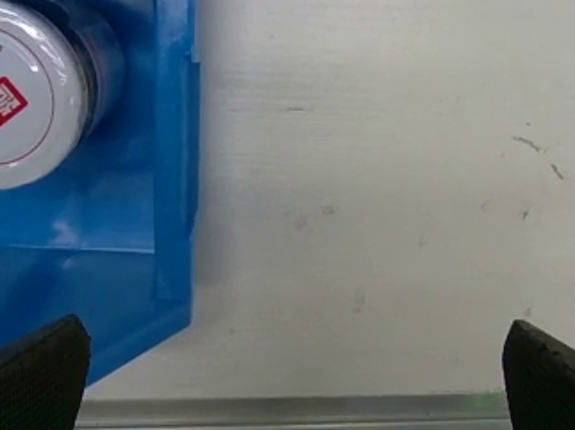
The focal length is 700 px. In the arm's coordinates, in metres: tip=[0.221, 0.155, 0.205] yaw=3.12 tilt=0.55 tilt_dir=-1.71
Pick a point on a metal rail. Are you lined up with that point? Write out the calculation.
Metal rail: at (466, 418)
Going straight down, the gripper lands at: (281, 154)
Offset right in the image ≈ 0.104 m
Offset up in the image ≈ -0.154 m
Image right, in the arm's axes = (cos(yaw), sin(yaw)) = (cos(3.12), sin(3.12)) = (-1.000, 0.022)
Image up, in the arm's axes = (-sin(yaw), cos(yaw)) = (-0.022, -1.000)
Move = offset right × image right + offset up × image up = 0.104 × (-1.000, 0.022) + (-0.154) × (-0.022, -1.000) = (-0.101, 0.156) m
Target = tip + move = (0.221, 0.155) + (-0.101, 0.156) = (0.120, 0.311) m
Distance to move = √((-0.101)² + 0.156²) = 0.186 m
Lined up (within 0.02 m)? 0.186 ≥ 0.02, so no
